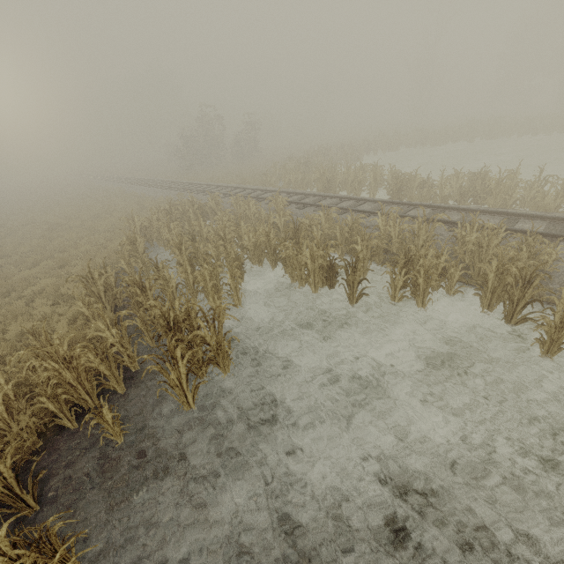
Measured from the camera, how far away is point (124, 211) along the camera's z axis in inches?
852

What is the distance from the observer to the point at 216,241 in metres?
11.1

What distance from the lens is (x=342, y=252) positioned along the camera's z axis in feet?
35.1

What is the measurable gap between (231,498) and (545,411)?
18.5 feet

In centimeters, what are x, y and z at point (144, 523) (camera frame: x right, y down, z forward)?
(-208, 366, 428)

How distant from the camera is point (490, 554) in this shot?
3559 mm

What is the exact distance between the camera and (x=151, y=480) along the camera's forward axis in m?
4.79

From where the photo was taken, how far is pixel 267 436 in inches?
205

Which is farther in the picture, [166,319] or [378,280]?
[378,280]

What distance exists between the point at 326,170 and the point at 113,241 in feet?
42.9

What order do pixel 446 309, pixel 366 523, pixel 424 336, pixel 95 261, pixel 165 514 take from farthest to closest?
pixel 95 261 > pixel 446 309 > pixel 424 336 > pixel 165 514 > pixel 366 523

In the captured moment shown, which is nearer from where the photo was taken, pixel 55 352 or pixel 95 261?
pixel 55 352

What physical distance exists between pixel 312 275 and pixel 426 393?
4.36 m

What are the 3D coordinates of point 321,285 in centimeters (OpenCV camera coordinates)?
(127, 13, 914)

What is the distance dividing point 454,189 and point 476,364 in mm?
10317

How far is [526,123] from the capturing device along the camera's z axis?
27.0 m

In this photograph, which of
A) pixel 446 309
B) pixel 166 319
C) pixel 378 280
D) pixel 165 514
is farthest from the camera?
pixel 378 280

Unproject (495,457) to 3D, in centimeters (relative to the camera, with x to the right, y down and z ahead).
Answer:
(340, 280, 449)

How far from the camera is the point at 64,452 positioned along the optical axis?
5406 millimetres

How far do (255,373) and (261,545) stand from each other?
309cm

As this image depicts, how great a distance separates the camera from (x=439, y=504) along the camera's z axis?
4055 mm

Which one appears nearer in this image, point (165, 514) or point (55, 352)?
point (165, 514)
